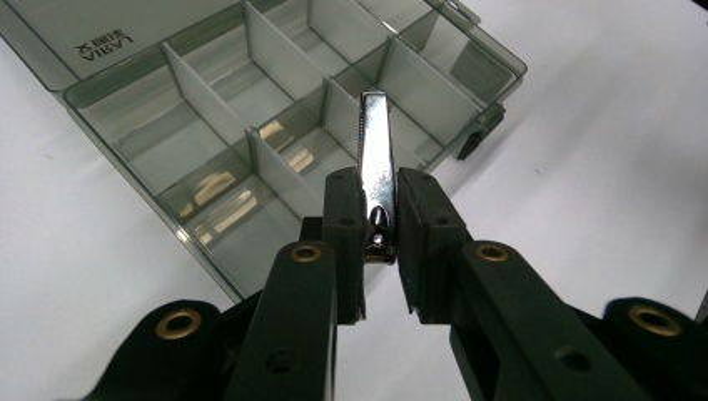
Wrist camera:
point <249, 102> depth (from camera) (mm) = 213
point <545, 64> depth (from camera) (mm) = 273
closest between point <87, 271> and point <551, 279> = point <87, 271>
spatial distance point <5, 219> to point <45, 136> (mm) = 46
